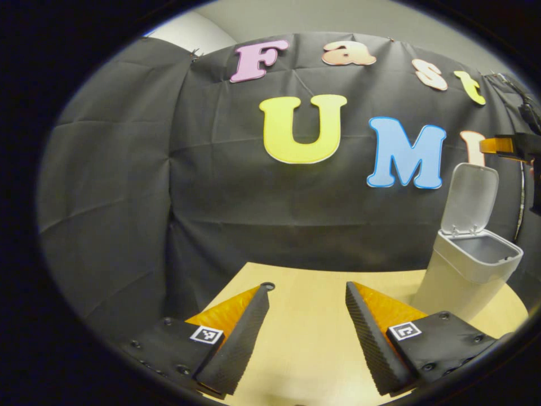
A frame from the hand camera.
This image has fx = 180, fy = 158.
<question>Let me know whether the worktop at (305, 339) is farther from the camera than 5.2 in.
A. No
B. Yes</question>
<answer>B</answer>
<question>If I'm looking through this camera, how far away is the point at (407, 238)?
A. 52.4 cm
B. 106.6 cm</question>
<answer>A</answer>
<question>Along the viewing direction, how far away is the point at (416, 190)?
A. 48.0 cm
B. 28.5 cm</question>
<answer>A</answer>
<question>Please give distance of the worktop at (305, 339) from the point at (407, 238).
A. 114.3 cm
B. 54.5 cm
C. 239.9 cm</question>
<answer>B</answer>
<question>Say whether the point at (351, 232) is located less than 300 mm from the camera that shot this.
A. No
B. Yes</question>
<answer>A</answer>
